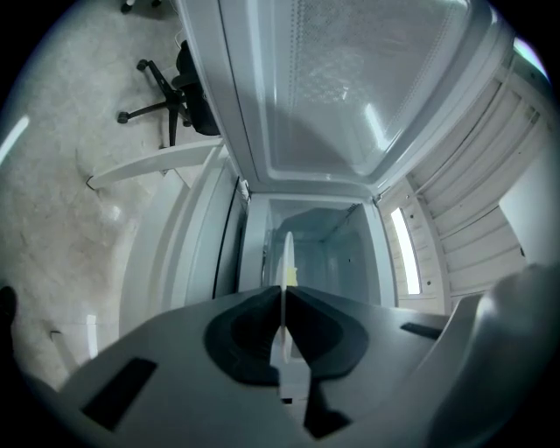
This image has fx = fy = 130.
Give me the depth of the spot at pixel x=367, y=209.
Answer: 20.7 centimetres
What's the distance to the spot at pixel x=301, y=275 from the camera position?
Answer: 38.9 centimetres
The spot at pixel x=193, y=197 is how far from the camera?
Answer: 14.8 centimetres
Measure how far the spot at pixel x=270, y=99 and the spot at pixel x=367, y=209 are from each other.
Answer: 21.6 centimetres
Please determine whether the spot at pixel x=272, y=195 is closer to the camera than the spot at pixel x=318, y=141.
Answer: no
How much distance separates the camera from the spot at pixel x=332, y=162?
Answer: 15.0 centimetres
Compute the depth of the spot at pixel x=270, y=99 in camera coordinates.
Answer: 8.5 centimetres
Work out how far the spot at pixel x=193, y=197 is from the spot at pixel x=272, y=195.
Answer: 11.9 centimetres
